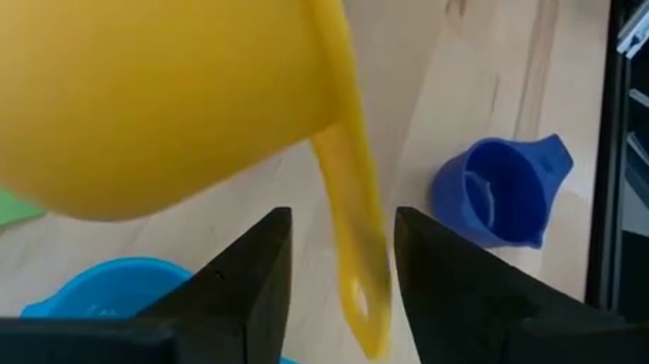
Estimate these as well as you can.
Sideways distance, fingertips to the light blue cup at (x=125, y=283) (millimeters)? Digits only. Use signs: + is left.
+96
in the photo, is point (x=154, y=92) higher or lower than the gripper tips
higher
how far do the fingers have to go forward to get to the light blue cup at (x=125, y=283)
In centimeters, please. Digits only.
9.2
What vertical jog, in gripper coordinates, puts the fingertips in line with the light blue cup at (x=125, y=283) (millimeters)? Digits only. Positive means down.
+86
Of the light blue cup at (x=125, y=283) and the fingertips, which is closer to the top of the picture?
the fingertips
